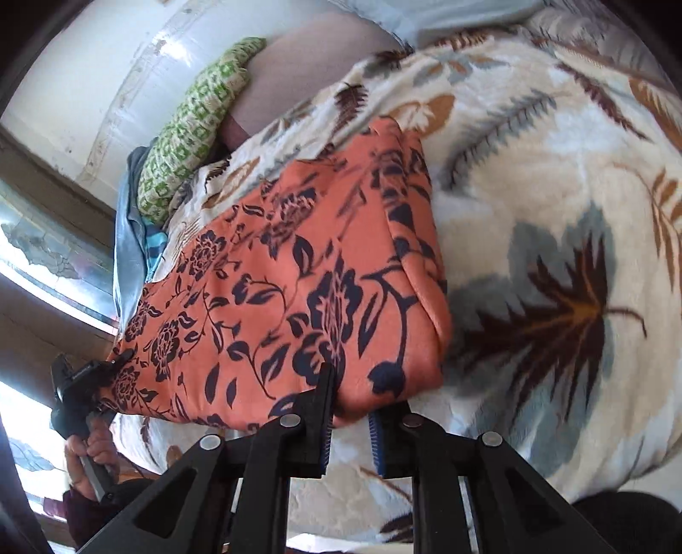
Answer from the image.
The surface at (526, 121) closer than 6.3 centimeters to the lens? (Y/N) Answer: N
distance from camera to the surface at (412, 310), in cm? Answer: Maybe 9.4 centimeters.
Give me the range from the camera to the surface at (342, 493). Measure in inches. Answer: About 4.5 inches.
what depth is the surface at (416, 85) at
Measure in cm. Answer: About 27.2 centimeters from the camera.
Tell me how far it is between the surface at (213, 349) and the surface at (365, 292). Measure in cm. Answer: Approximately 13.7 centimeters.
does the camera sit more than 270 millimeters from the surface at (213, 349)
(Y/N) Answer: N
